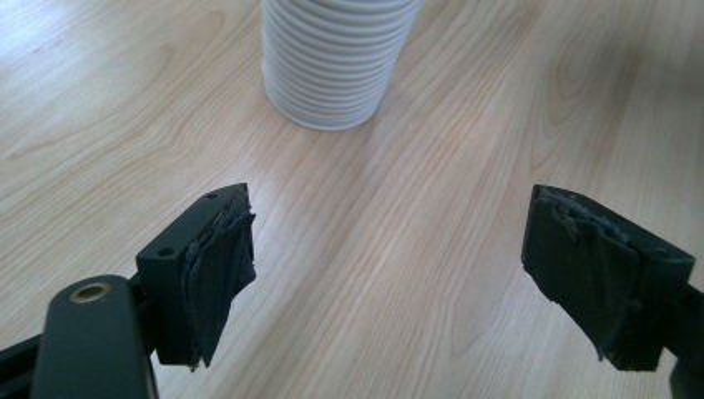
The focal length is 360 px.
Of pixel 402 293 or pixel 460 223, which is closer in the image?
pixel 402 293

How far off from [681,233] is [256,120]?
10.80 inches

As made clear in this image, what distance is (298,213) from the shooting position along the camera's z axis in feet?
0.60

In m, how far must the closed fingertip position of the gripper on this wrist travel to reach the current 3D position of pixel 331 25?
0.08

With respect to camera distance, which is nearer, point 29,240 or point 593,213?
point 593,213

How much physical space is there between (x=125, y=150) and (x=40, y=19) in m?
0.10

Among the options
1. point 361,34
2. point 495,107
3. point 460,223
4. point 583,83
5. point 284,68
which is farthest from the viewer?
point 583,83

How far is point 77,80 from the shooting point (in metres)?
0.19

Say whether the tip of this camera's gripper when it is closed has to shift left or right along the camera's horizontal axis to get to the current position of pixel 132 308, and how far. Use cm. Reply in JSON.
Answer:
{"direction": "left", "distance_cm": 4.7}

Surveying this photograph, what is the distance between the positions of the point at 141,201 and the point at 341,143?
0.11 m

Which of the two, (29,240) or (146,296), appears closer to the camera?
(146,296)

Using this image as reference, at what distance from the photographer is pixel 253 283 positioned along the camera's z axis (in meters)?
0.17

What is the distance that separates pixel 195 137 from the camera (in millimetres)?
190

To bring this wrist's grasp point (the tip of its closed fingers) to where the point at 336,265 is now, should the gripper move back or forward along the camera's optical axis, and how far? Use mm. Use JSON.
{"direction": "forward", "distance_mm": 65}

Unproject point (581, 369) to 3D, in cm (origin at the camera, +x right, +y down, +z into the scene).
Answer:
(11.6, 8.5, 18.0)

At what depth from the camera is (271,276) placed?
0.553 ft

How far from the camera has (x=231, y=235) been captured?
85 mm

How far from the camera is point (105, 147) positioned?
17.9 cm

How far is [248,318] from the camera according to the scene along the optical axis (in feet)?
0.52

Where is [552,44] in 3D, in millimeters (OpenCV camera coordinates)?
(158, -123, 283)

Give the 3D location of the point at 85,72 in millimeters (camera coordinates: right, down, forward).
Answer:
(-144, -69, 193)

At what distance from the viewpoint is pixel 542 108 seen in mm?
251

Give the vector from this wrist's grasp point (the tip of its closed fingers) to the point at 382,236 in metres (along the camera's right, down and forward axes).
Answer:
(0.006, 0.017, 0.076)

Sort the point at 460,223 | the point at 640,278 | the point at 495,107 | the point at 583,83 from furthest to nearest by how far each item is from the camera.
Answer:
the point at 583,83
the point at 495,107
the point at 460,223
the point at 640,278

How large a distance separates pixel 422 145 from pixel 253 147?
0.10 m

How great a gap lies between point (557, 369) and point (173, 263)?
7.44 inches

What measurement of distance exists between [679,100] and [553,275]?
304 millimetres
